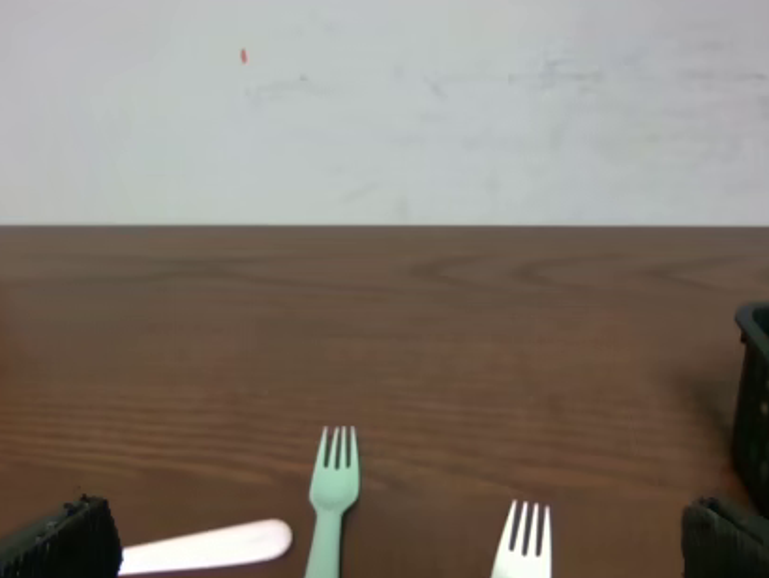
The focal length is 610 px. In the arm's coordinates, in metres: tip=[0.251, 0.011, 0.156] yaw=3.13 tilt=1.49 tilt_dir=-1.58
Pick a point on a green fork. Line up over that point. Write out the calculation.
Green fork: pixel (327, 541)
Going straight down, the gripper lands: below the image
Offset right in the image ≈ -0.037 m
Offset up in the image ≈ 0.130 m
Image right, in the arm's axes = (cos(yaw), sin(yaw)) = (cos(3.13), sin(3.13)) = (-1.000, 0.012)
Image up, in the arm's axes = (-sin(yaw), cos(yaw)) = (-0.012, -1.000)
Move = offset right · image right + offset up · image up = -0.037 · (-1.000, 0.012) + 0.130 · (-0.012, -1.000) = (0.035, -0.130) m
Goal = tip + move = (0.251, 0.011) + (0.035, -0.130) = (0.286, -0.119) m
Length of the move = √(0.035² + (-0.130)²) = 0.135 m
Lined up already (within 0.02 m)? 0.135 ≥ 0.02, so no
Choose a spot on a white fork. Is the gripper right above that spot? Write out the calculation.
White fork: pixel (520, 567)
Going straight down, the gripper lands: below the image
Offset right in the image ≈ 0.053 m
Offset up in the image ≈ 0.114 m
Image right, in the arm's axes = (cos(yaw), sin(yaw)) = (cos(3.13), sin(3.13)) = (-1.000, 0.012)
Image up, in the arm's axes = (-sin(yaw), cos(yaw)) = (-0.012, -1.000)
Move = offset right · image right + offset up · image up = 0.053 · (-1.000, 0.012) + 0.114 · (-0.012, -1.000) = (-0.054, -0.113) m
Goal = tip + move = (0.251, 0.011) + (-0.054, -0.113) = (0.197, -0.102) m
Length of the move = √((-0.054)² + (-0.113)²) = 0.125 m
Lined up (within 0.02 m)? 0.125 ≥ 0.02, so no
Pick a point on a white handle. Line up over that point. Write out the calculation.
White handle: pixel (211, 547)
Going straight down, the gripper lands: below the image
Offset right in the image ≈ -0.091 m
Offset up in the image ≈ 0.126 m
Image right, in the arm's axes = (cos(yaw), sin(yaw)) = (cos(3.13), sin(3.13)) = (-1.000, 0.012)
Image up, in the arm's axes = (-sin(yaw), cos(yaw)) = (-0.012, -1.000)
Move = offset right · image right + offset up · image up = -0.091 · (-1.000, 0.012) + 0.126 · (-0.012, -1.000) = (0.089, -0.127) m
Goal = tip + move = (0.251, 0.011) + (0.089, -0.127) = (0.340, -0.116) m
Length of the move = √(0.089² + (-0.127)²) = 0.155 m
Lined up already (within 0.02 m)? 0.155 ≥ 0.02, so no
